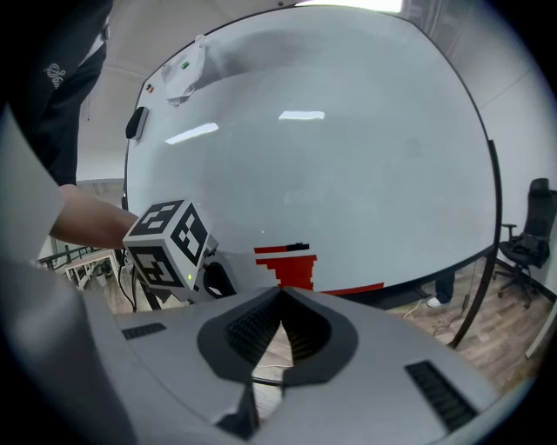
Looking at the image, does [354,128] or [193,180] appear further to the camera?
[193,180]

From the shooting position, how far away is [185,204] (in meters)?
0.124

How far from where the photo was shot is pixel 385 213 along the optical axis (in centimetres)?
18.4

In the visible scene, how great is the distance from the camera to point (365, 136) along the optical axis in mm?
174

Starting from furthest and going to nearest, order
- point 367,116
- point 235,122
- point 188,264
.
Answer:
1. point 235,122
2. point 367,116
3. point 188,264

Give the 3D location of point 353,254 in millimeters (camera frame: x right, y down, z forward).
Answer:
(120, 56, 201)

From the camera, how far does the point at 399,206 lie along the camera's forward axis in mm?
177

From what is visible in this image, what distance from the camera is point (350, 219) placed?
7.72 inches

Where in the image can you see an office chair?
(526, 227)

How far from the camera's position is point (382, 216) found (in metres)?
0.186

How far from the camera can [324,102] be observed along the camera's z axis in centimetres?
17.7

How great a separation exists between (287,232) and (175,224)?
158 mm

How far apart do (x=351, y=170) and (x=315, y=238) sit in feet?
0.404

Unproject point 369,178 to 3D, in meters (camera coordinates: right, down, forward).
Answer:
(0.139, -0.067, 0.183)

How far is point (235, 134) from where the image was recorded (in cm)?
21.1

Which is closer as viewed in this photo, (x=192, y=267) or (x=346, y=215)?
(x=192, y=267)

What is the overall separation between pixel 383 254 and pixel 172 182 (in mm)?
458

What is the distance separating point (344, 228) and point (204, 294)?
23.6cm
